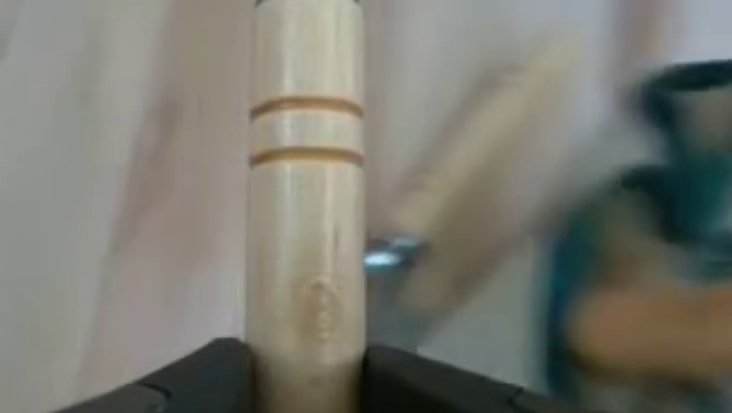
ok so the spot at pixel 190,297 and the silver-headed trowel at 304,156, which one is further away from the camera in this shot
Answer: the spot at pixel 190,297
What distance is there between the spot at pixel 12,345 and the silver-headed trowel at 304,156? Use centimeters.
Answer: 13.3 cm
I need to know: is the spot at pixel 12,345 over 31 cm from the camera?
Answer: no
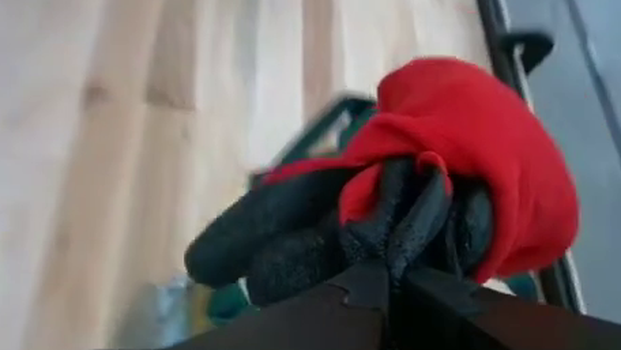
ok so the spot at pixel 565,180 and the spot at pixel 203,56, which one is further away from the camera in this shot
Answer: the spot at pixel 203,56
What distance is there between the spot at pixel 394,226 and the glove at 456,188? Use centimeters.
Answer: 2.6 cm
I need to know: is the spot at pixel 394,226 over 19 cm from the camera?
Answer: no
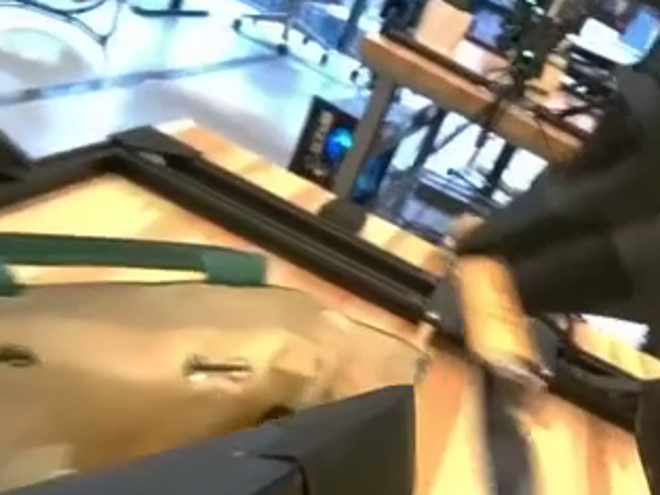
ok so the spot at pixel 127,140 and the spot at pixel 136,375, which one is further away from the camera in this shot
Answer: the spot at pixel 127,140
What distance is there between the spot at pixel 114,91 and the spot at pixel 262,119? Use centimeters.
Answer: 67.7 cm
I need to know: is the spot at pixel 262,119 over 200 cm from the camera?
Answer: yes
